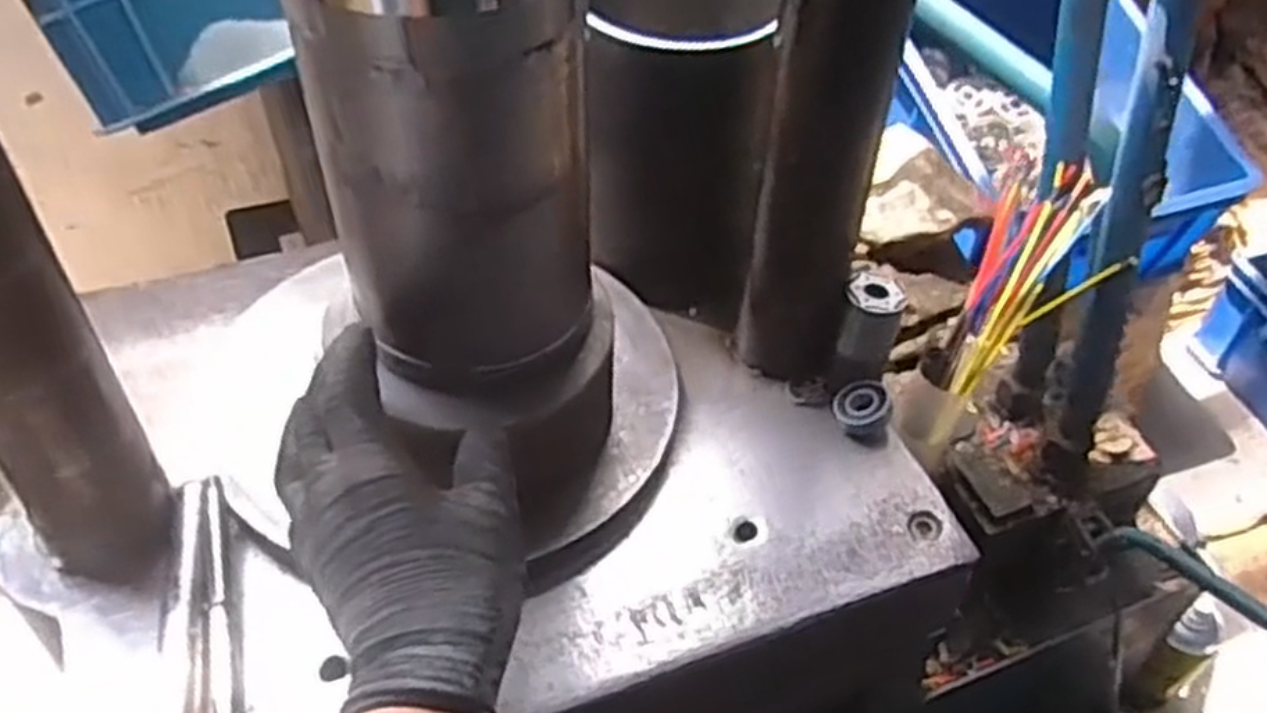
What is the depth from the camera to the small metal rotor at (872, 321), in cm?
64.0
